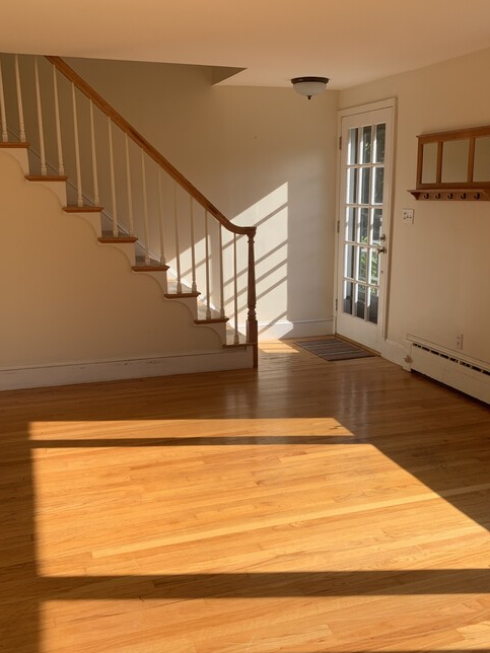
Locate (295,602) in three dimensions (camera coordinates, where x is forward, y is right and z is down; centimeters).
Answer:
(261, 19, 106)

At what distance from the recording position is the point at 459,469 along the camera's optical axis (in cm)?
381

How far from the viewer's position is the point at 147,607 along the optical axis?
2597mm

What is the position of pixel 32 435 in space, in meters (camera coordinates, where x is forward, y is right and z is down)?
(4.43, -1.34, 0.69)

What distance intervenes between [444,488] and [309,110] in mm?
4487

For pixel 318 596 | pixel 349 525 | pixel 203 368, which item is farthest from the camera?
pixel 203 368

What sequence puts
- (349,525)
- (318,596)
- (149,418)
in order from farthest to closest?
(149,418)
(349,525)
(318,596)

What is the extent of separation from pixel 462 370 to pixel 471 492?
176 centimetres

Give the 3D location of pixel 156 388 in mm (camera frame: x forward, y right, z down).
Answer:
(5473, -692, 492)

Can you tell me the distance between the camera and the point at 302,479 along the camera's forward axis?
3.74 metres

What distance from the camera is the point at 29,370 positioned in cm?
548

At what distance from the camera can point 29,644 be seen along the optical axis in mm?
2403

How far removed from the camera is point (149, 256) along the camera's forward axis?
239 inches

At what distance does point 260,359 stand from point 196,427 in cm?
188

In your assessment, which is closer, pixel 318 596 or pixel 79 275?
pixel 318 596

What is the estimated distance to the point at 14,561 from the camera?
116 inches

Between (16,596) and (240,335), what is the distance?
3.96 meters

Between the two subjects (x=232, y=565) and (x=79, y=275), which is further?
(x=79, y=275)

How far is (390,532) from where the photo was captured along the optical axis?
3.13m

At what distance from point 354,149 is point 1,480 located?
4630 millimetres

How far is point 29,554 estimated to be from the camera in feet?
9.87

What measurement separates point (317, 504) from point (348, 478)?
37 cm

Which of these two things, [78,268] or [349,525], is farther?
[78,268]
